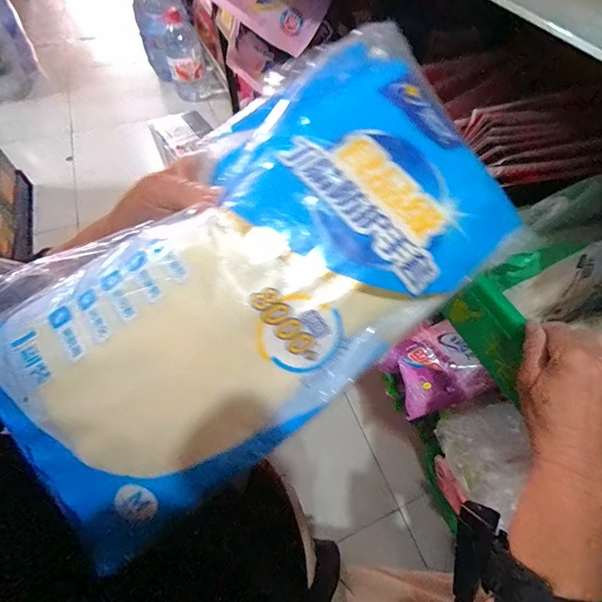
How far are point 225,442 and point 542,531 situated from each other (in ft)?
0.78

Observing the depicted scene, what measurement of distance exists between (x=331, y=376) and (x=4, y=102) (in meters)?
2.04

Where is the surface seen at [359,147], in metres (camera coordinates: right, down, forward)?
(0.040, -0.102, 0.236)

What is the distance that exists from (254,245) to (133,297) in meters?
0.07

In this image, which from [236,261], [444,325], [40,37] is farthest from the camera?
[40,37]

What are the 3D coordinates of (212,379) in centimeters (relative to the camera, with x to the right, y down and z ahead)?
(-4.9, 4.5, 22.0)

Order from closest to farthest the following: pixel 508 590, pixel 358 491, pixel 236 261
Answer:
pixel 236 261 < pixel 508 590 < pixel 358 491

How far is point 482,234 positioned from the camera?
0.25 meters

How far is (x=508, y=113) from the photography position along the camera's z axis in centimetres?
40.6

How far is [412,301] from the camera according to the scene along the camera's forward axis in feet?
0.76

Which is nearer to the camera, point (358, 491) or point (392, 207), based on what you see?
point (392, 207)

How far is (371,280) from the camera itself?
0.740 feet

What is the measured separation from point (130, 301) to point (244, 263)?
6.8cm

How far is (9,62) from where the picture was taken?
1.58 metres

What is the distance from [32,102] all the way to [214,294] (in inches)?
78.77

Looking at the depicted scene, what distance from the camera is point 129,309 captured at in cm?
22.1

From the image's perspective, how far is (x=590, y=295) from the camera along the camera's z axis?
420 millimetres

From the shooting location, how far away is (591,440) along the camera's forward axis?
25.5 centimetres

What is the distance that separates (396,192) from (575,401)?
21.4 centimetres

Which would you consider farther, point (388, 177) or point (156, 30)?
point (156, 30)

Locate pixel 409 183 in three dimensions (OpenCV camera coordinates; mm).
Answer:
(75, -80, 238)

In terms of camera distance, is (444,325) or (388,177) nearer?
(388,177)

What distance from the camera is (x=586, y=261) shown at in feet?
1.25
